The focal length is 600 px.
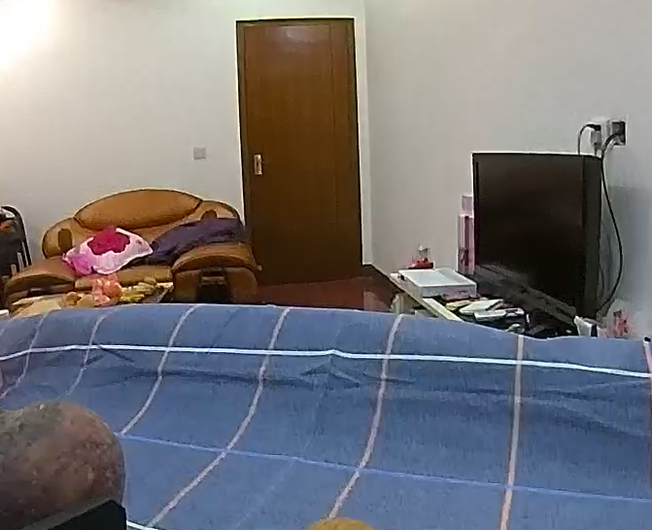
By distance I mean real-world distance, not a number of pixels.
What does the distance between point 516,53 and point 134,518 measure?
7.238 ft

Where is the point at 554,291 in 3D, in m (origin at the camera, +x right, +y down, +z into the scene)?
(0.667, 0.058, 1.666)

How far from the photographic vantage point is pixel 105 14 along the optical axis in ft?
13.253

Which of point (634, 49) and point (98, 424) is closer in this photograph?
point (98, 424)

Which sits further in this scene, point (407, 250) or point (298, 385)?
point (407, 250)

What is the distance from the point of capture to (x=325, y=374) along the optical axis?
0.400 m

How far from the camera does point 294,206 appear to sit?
177.46 inches

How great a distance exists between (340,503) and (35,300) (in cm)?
306.2

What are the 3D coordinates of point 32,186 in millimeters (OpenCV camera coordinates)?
(-2171, -678, 4080)

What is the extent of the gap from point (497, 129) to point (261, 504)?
2266 millimetres

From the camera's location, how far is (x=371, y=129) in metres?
4.395

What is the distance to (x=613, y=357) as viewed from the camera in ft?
1.154

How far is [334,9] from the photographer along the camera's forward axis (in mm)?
4344

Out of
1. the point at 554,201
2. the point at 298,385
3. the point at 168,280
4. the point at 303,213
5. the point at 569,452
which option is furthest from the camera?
the point at 303,213

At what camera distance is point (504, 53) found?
2201mm

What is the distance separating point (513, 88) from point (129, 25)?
3.112 metres

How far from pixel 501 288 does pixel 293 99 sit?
2.879 metres

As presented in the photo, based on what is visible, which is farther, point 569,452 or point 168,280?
point 168,280

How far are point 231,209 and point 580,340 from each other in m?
3.865

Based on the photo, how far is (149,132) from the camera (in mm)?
4208

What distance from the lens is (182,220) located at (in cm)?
398.4

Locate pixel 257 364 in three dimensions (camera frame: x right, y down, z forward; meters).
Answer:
(-0.049, 0.071, 0.424)

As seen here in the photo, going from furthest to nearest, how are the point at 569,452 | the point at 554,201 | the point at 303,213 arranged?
the point at 303,213, the point at 554,201, the point at 569,452
